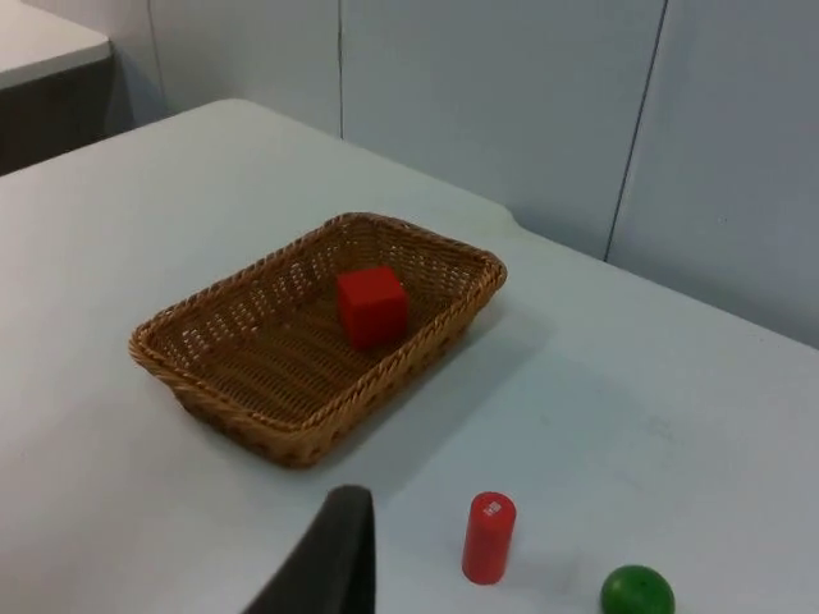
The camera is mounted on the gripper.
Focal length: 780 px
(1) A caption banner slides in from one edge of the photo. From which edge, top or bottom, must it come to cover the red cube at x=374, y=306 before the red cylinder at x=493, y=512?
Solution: Top.
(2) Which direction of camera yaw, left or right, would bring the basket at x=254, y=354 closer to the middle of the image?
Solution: Left.
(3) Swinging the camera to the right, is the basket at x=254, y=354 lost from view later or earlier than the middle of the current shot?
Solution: Earlier.
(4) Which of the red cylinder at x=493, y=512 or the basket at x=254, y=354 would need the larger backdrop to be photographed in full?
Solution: The basket.
